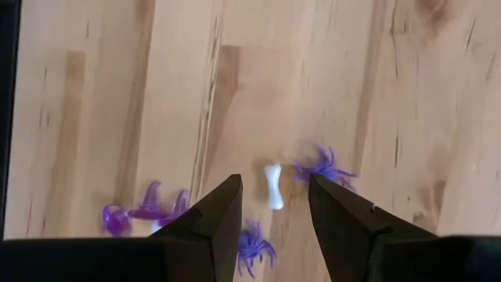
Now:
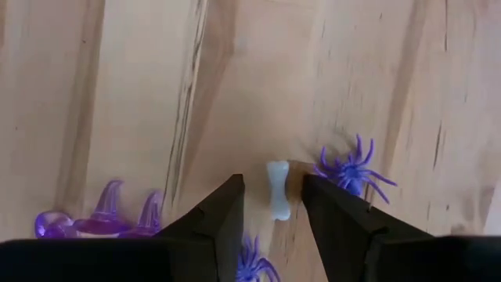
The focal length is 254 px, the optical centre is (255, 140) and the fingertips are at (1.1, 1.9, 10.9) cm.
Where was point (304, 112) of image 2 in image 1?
[291, 127]
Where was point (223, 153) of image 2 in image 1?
[232, 160]
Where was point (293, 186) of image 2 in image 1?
[284, 183]
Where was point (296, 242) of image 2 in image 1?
[290, 227]
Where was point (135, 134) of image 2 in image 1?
[169, 148]
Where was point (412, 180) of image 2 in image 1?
[378, 176]
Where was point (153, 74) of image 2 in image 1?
[181, 106]
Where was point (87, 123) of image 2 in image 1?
[136, 140]
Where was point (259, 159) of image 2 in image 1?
[258, 163]
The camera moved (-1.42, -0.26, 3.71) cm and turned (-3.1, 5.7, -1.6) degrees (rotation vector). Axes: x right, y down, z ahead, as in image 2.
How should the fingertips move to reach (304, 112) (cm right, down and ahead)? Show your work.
In image 1: (291, 127)
Lens distortion: small
Without the rotation = (291, 127) rotated by (3.1, -5.7, 1.6) degrees = (266, 114)
Disparity in x = 266 - 304 = -38 px
Pixels from centre = 266 - 255 = 11 px
Depth = (focal length * move right - pixels from centre * move ahead) / disparity = (254 * (-1.42) - 11 * 3.71) / (-38) = (-360.68 - 40.81) / (-38) = -401.49 / (-38) = 10.6 cm
Right of the camera = (x - centre x) * depth / focal length = (304 - 255) * 10.6 / 254 = 2.0 cm
Down from the camera = (y - centre y) * depth / focal length = (112 - 140) * 10.6 / 254 = -1.2 cm
From the fingertips = (right, down, depth) - fingertips = (2.0, -1.2, 10.6) - (1.1, 1.9, 10.9) = (0.9, -3.1, -0.3) cm
Between the fingers? no
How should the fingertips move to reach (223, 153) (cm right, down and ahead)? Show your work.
In image 1: (232, 160)
Lens distortion: small
Without the rotation = (232, 160) rotated by (3.1, -5.7, 1.6) degrees = (206, 145)
Disparity in x = 206 - 223 = -17 px
Pixels from centre = 206 - 255 = -49 px
Depth = (focal length * move right - pixels from centre * move ahead) / disparity = (254 * (-1.42) - (-49) * 3.71) / (-17) = (-360.68 - (-181.79)) / (-17) = -178.89 / (-17) = 10.5 cm
Right of the camera = (x - centre x) * depth / focal length = (223 - 255) * 10.5 / 254 = -1.3 cm
Down from the camera = (y - centre y) * depth / focal length = (153 - 140) * 10.5 / 254 = 0.5 cm
From the fingertips = (right, down, depth) - fingertips = (-1.3, 0.5, 10.5) - (1.1, 1.9, 10.9) = (-2.4, -1.4, -0.4) cm
Between the fingers? maybe
